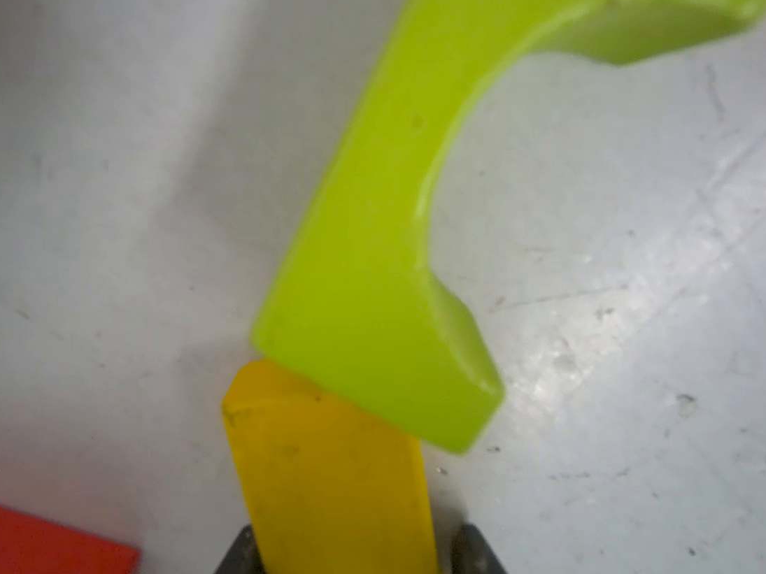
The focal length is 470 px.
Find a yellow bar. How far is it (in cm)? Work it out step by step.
Pixel: (329, 468)
Edges: (260, 553), (429, 510)
Size in the image = sqrt((429 - 260)^2 + (553 - 510)^2) = 174 px
Actual size ≈ 3.0 cm
Depth = focal length * actual size / size in the image = 470 * 3.0 / 174 = 8.1 cm
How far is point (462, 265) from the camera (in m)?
0.078
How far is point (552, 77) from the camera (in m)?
0.069
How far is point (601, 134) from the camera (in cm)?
7.2
